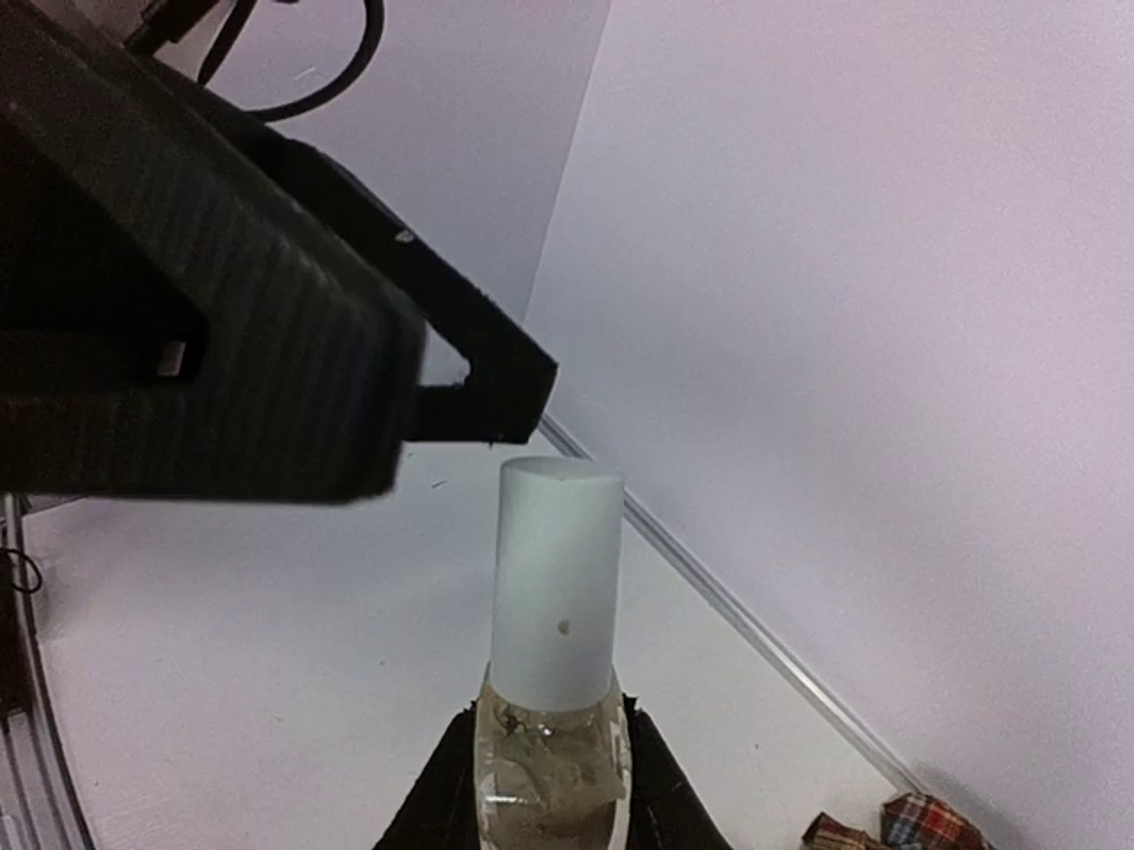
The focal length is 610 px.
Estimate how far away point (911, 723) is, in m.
0.573
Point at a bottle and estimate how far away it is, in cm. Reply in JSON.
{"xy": [553, 742], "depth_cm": 7.1}
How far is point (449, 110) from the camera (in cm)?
63.2
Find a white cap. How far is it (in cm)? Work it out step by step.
Location: (560, 503)
Endpoints: (496, 580), (617, 588)
Size in the image = sqrt((617 - 496)**2 + (588 - 580)**2) = 121 px
True size ~ 1.5 cm
Distance = focal length * true size / size in the image = 610 * 1.5 / 121 = 7.6 cm
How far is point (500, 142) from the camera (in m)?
0.705
